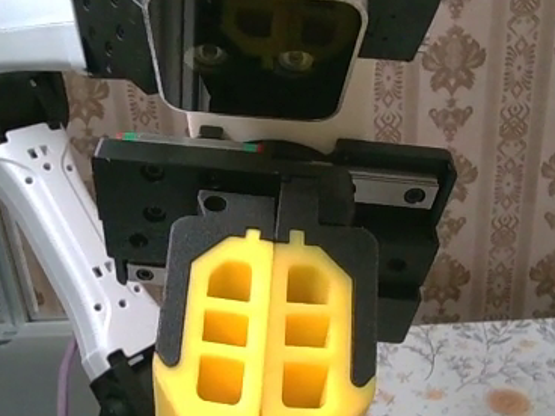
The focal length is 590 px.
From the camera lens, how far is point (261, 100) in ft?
0.475

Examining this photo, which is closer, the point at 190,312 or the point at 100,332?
the point at 190,312

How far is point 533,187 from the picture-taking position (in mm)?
726

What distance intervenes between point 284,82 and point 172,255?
4.9 cm

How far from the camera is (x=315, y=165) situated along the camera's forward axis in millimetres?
167

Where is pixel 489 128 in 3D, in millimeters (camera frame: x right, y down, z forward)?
(241, -90, 701)

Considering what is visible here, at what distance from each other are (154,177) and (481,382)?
1.745 ft

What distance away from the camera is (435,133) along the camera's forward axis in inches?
27.65

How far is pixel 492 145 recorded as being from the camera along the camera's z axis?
707 mm

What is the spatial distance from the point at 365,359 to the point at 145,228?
0.249 ft

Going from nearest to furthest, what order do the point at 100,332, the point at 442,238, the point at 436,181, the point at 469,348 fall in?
1. the point at 436,181
2. the point at 100,332
3. the point at 469,348
4. the point at 442,238

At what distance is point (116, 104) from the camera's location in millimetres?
687

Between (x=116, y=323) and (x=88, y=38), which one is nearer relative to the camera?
(x=88, y=38)

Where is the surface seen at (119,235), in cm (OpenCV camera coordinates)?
(-4.7, 0.8, 17.4)

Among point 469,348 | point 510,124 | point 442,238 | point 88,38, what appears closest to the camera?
point 88,38

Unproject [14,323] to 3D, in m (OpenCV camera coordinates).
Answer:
(-0.352, 0.154, 0.754)

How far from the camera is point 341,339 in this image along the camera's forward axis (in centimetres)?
13.5

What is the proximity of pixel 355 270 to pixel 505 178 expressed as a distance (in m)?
0.631

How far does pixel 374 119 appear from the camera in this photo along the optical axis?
0.695 meters

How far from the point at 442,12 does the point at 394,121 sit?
12.4 cm

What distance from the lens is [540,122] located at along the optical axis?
698 millimetres

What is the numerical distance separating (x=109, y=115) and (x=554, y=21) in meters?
0.501

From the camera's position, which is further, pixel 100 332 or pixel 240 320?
pixel 100 332
